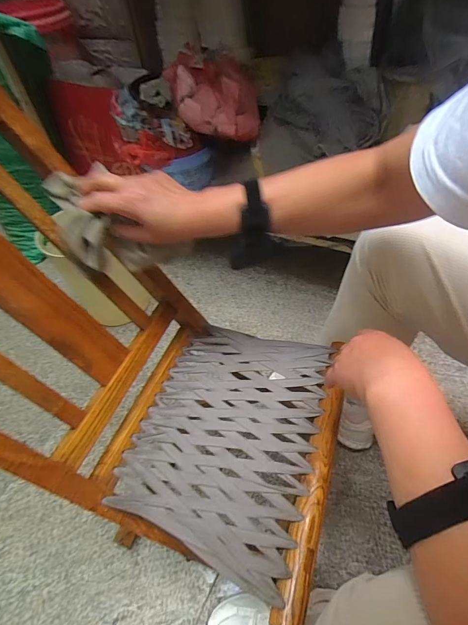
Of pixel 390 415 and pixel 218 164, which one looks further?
pixel 218 164

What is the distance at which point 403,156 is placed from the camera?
0.34 m

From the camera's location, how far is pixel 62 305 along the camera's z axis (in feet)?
1.35

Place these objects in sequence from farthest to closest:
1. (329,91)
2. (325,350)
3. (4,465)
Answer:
(329,91), (325,350), (4,465)

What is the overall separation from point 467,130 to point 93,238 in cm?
36.4

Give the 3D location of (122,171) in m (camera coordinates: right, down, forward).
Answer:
(-0.331, -0.420, 0.999)

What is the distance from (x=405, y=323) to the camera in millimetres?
473

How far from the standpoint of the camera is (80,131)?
97.3 centimetres

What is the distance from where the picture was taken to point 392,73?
780mm

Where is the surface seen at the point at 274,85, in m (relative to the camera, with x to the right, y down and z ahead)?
(0.117, -0.648, 0.951)

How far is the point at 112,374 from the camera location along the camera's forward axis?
1.468 feet

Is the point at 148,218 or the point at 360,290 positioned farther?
the point at 360,290

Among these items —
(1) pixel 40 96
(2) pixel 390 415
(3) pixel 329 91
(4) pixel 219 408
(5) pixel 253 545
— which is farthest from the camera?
(1) pixel 40 96

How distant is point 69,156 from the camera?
107.6cm

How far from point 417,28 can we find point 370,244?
2.190 ft

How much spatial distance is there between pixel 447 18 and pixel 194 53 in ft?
1.84

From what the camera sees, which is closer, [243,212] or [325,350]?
[243,212]

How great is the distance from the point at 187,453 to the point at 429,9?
3.243 ft

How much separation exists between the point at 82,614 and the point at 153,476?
383mm

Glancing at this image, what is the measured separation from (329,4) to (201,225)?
1055 millimetres

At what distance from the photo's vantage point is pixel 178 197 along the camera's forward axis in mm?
378

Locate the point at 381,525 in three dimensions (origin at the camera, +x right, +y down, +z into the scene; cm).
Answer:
(28.4, 41.0, 62.1)

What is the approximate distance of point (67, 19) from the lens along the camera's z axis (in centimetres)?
101.7
